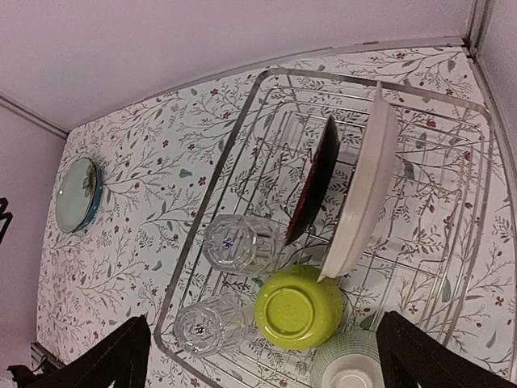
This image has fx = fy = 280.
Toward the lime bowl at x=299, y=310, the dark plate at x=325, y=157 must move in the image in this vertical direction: down.
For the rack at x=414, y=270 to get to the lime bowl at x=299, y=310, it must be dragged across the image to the left.
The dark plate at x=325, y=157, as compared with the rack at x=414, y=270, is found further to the left in the image.
